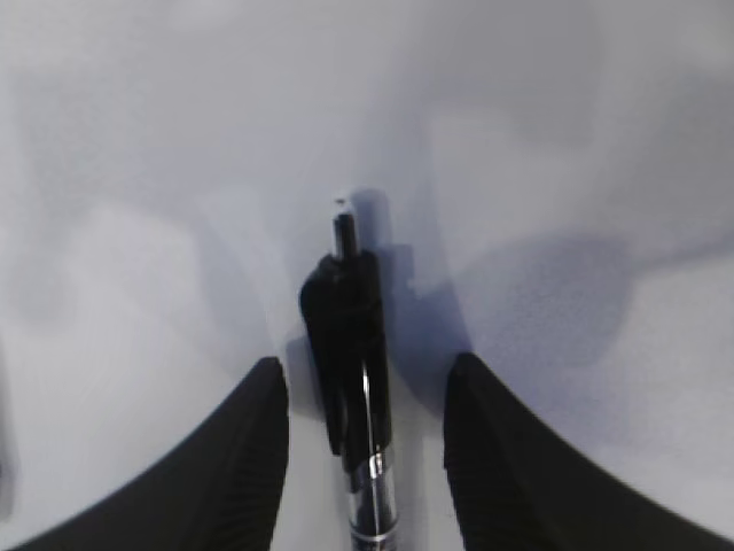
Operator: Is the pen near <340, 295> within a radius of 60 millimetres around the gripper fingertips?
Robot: Yep
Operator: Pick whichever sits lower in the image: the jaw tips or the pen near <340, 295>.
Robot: The jaw tips
